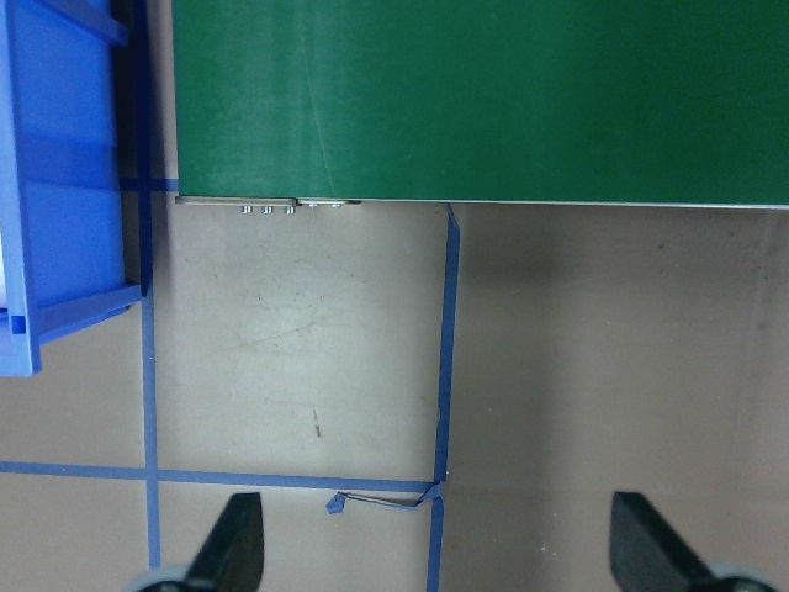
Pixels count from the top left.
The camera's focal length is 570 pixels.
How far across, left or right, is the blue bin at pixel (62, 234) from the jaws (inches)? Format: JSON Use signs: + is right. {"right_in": -8.9}
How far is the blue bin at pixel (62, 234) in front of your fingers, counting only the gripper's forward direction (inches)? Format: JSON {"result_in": 8.2}
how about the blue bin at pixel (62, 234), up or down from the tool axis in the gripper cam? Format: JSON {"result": "up"}
